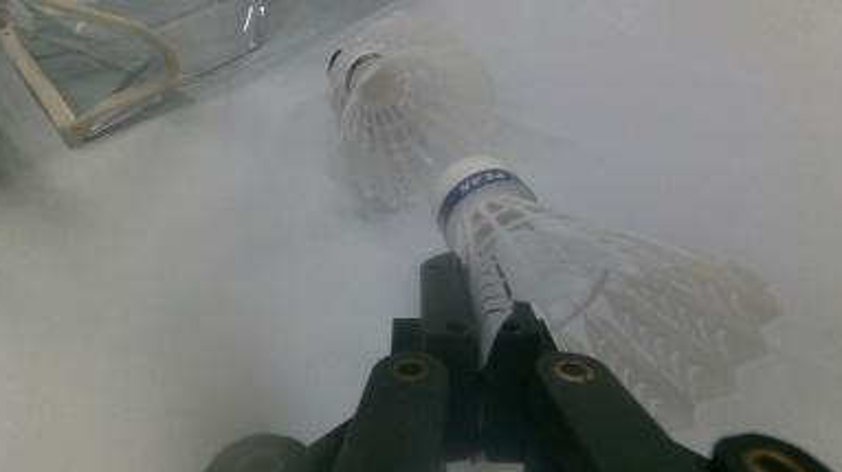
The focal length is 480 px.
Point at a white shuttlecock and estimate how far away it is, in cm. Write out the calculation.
Position in the image: (640, 304)
Opposite edges: (447, 240), (731, 366)
Size in the image = √((731 - 447)² + (366 - 240)²) = 311 px
Actual size ≈ 7.6 cm
Depth = focal length × actual size / size in the image = 480 × 7.6 / 311 = 11.7 cm
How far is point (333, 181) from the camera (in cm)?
21.0
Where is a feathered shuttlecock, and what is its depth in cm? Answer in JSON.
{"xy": [412, 82], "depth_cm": 21.1}
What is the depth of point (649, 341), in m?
0.108
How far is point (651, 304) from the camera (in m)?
0.108
